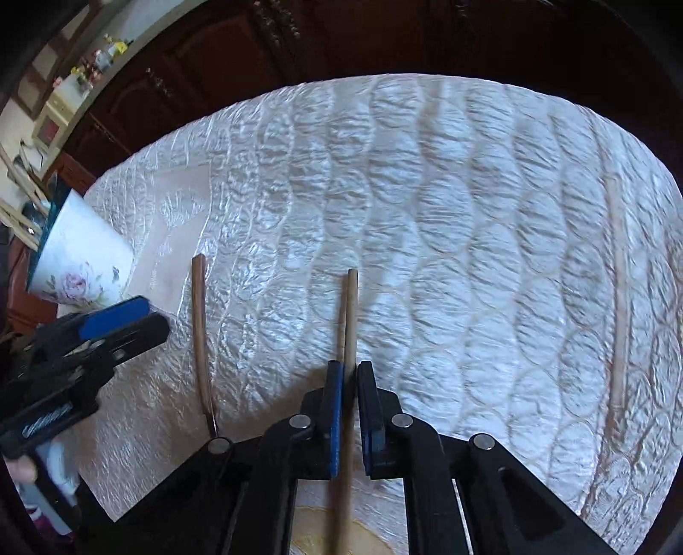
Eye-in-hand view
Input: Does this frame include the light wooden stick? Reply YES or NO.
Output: YES.
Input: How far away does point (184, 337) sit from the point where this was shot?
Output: Approximately 16.4 centimetres.
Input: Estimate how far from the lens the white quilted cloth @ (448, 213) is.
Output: Approximately 12.8 centimetres.
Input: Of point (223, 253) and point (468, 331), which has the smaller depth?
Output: Point (468, 331).
